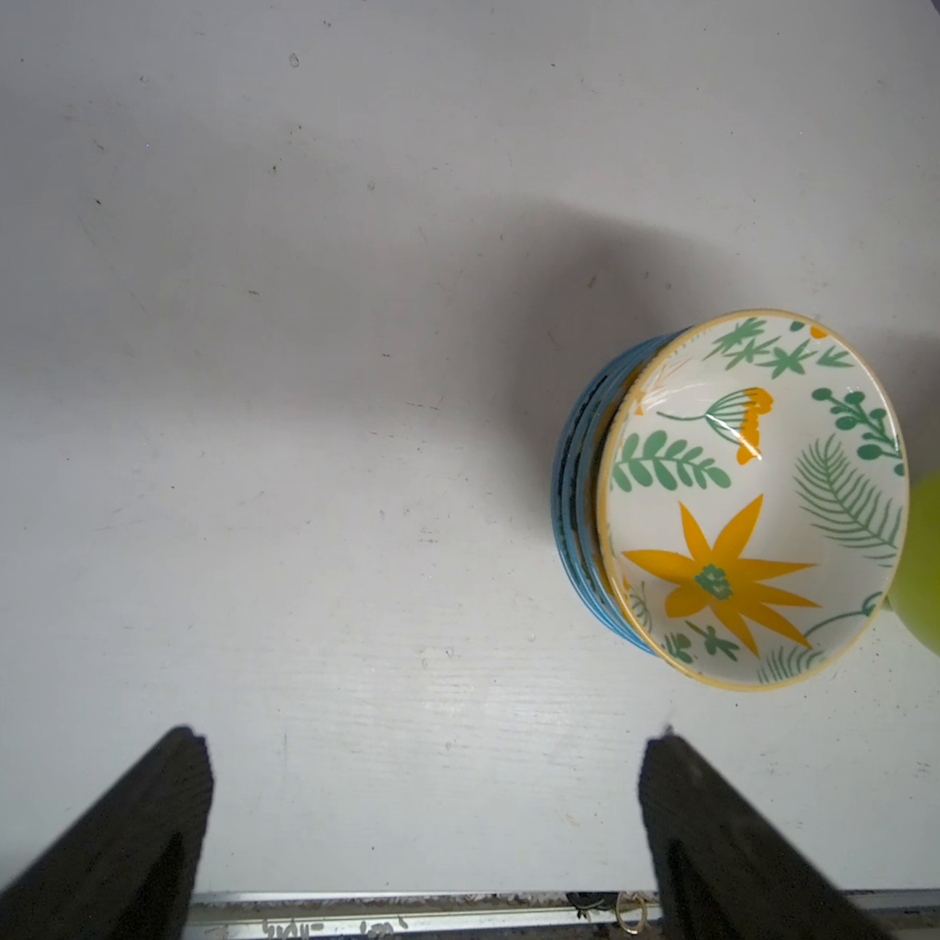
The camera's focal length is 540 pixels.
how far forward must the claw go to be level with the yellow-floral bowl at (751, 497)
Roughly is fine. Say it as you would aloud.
thirteen centimetres
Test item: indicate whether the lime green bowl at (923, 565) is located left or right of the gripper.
right
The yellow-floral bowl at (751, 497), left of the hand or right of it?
right
